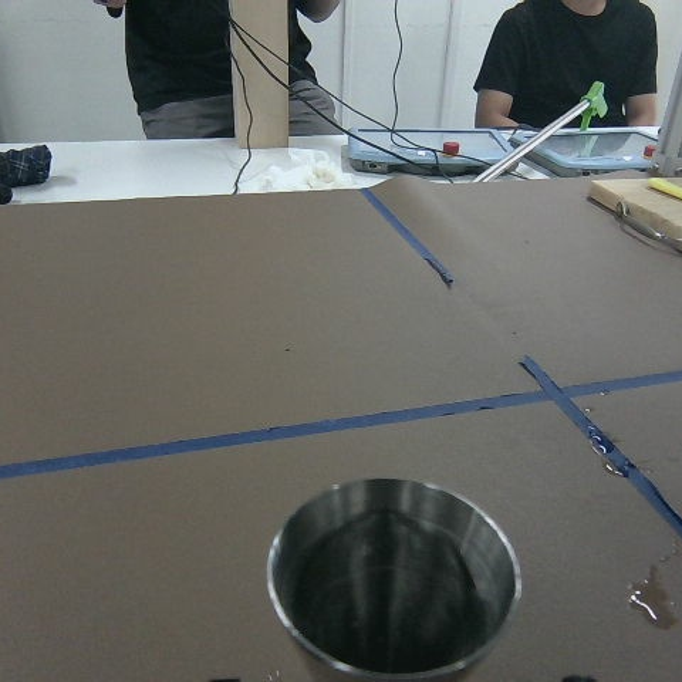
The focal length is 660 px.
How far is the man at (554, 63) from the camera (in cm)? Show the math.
True size ≈ 46.7 cm
Opposite edges: (483, 63), (655, 63)
Apparent size = 655 - 483 = 172 px
Distance from the camera = focal length · true size / apparent size = 660 · 46.7 / 172 = 179.2 cm
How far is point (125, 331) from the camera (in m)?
0.430
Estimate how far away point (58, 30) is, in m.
2.129
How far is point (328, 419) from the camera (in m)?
0.356
